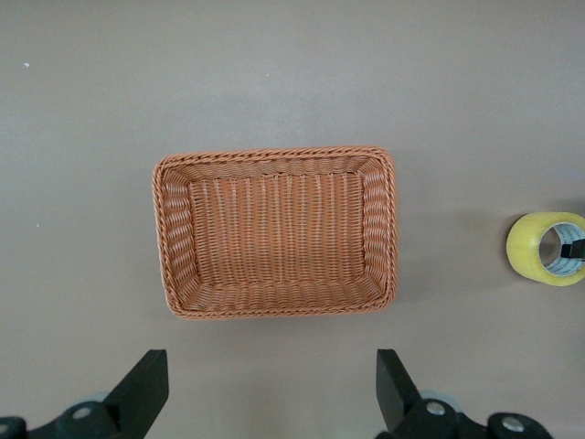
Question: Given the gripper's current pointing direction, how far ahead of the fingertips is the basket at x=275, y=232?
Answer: 0.406 m

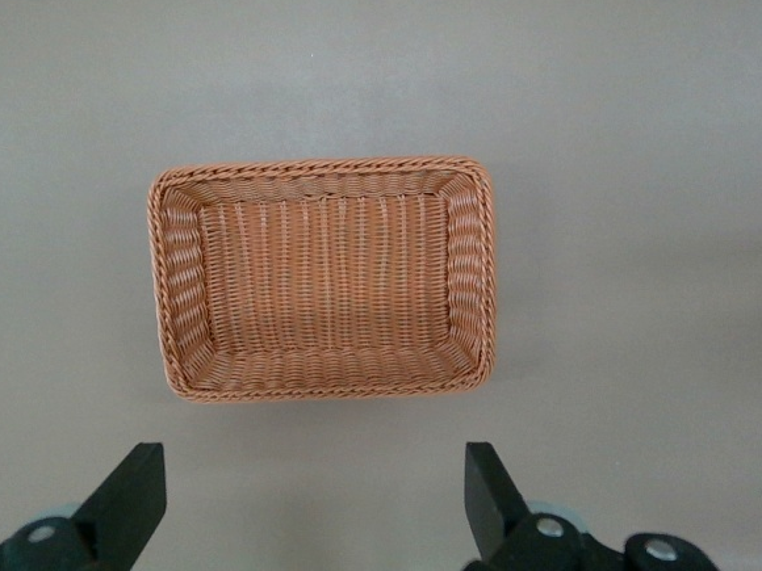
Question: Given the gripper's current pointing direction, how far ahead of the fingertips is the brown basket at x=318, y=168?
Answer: 0.348 m

